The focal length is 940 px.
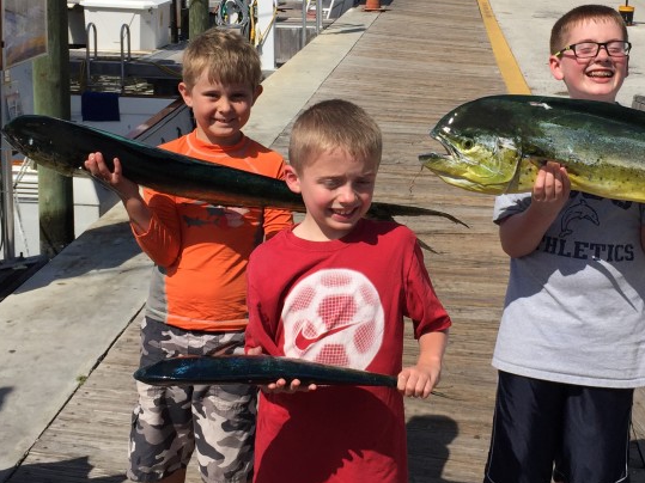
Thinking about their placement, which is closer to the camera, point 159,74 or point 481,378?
point 481,378

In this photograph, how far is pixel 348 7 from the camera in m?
20.4

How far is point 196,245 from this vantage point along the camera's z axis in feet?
9.10

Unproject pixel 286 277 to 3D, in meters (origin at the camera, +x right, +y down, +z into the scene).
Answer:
(-0.08, 0.08, 2.22)

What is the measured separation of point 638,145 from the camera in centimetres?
199

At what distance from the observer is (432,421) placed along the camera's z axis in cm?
396

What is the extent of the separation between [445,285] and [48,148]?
3272mm

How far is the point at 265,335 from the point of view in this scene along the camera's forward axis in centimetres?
227

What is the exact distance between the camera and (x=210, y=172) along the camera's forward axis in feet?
7.98

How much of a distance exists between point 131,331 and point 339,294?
2.71 meters

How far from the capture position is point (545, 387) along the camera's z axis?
255cm

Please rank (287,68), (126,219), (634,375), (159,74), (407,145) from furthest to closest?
(159,74), (287,68), (407,145), (126,219), (634,375)

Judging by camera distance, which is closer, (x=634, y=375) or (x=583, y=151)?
(x=583, y=151)

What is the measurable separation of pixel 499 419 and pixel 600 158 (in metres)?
0.95

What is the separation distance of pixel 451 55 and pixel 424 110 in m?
4.04

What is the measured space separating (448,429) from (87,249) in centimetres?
289

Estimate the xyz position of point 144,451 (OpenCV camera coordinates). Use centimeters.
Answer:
(-50, 59, 281)

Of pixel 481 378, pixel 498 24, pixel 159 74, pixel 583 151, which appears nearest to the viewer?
pixel 583 151

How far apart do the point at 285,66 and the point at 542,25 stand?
32.8ft

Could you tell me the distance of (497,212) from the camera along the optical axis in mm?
2511

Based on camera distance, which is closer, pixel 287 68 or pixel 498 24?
pixel 287 68

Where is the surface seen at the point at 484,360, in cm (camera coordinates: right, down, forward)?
(77, 56, 444)

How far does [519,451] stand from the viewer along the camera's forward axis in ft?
8.52
